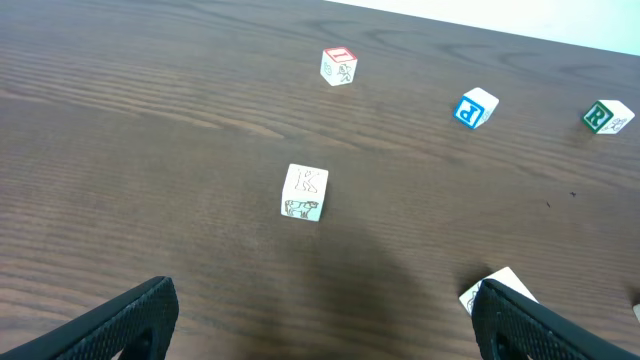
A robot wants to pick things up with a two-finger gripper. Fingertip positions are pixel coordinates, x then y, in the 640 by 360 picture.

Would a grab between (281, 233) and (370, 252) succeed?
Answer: No

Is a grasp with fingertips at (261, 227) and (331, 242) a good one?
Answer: No

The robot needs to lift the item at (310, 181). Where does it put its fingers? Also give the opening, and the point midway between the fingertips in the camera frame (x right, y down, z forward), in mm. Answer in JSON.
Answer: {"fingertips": [[270, 194], [335, 206]], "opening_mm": 52, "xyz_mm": [-16, 16, 257]}

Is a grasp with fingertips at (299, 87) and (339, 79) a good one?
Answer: No

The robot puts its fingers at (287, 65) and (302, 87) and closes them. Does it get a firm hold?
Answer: No

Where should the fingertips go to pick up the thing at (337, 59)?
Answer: [[316, 77], [357, 69]]

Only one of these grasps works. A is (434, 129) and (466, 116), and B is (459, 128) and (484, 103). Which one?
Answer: B

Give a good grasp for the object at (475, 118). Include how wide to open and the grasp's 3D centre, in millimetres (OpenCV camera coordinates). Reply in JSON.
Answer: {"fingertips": [[453, 98], [496, 130]], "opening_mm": 63, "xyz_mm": [172, -76, 369]}

